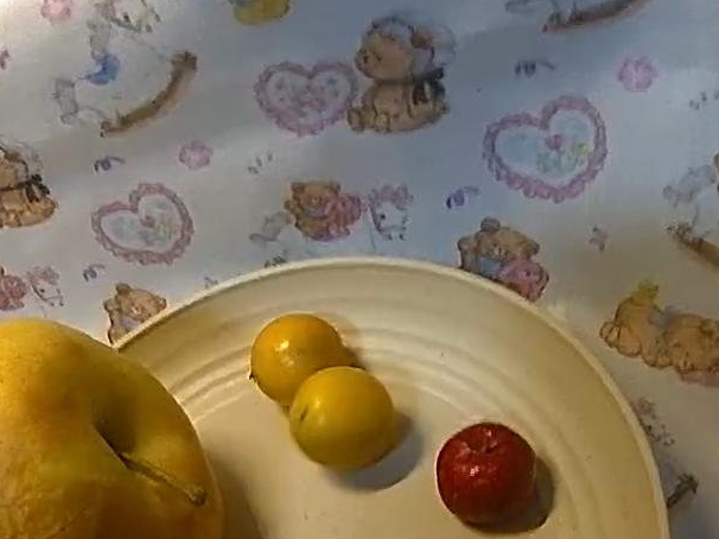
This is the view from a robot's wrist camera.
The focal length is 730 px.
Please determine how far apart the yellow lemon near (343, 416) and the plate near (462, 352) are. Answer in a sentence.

The distance is about 41 mm.

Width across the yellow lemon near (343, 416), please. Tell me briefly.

About 29 mm, judging by the image.

